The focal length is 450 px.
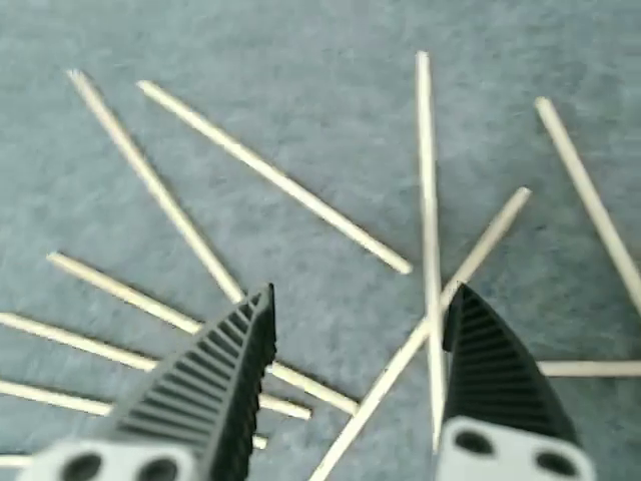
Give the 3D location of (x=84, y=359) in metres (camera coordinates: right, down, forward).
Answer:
(-0.127, 0.063, 0.247)

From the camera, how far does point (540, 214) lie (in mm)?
200

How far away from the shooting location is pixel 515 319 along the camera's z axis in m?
0.196

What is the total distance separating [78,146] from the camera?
26.8 centimetres

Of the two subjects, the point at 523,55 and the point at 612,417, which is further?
the point at 523,55

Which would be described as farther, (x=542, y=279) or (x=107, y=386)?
(x=107, y=386)

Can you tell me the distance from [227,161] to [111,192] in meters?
0.072

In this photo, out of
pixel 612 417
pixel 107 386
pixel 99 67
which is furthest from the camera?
pixel 99 67

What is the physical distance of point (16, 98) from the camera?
285 mm

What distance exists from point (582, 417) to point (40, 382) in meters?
0.271

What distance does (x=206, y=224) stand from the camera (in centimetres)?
23.9

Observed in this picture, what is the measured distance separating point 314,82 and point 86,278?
16.4 cm

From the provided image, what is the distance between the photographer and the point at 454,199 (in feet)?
0.689

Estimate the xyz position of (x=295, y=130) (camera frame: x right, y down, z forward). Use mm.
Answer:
(-12, -58, 235)

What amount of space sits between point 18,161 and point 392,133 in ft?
0.740

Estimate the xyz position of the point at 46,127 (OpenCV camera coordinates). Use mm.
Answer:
(-165, -70, 276)

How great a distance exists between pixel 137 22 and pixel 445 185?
20.7cm

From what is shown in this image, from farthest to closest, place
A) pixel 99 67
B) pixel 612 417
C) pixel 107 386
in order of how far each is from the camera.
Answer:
pixel 99 67
pixel 107 386
pixel 612 417

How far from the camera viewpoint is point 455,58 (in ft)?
0.724

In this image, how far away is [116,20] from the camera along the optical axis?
0.276 metres

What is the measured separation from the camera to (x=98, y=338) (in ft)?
0.809

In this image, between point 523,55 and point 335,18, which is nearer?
point 523,55

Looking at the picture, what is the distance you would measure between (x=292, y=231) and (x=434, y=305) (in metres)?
0.077
